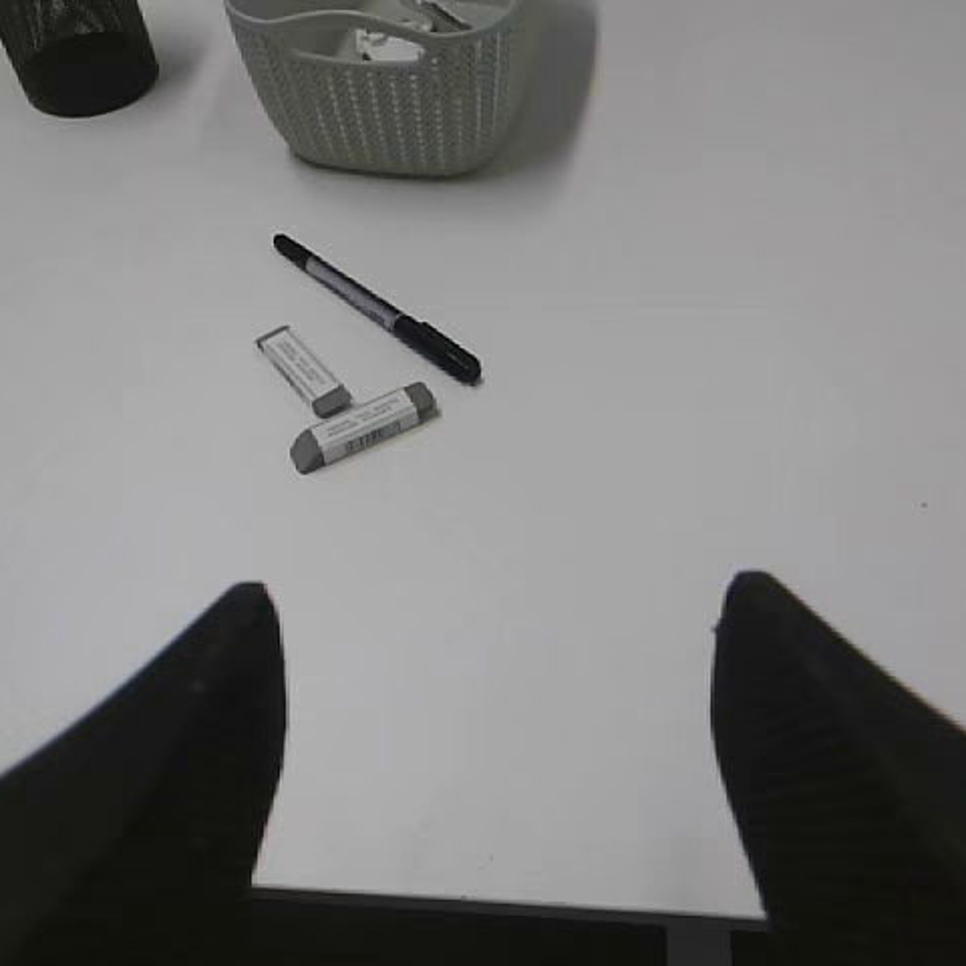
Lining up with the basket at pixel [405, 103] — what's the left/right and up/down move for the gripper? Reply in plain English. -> 4.0 cm to the left and 2.5 cm up.
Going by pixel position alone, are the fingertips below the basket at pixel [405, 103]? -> Yes.
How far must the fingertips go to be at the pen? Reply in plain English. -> I estimate 35.9 cm.
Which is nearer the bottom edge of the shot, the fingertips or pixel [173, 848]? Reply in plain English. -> Pixel [173, 848] is nearer the bottom of the shot than the fingertips.
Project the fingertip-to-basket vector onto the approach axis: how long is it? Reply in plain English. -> I'd say 41.2 cm.
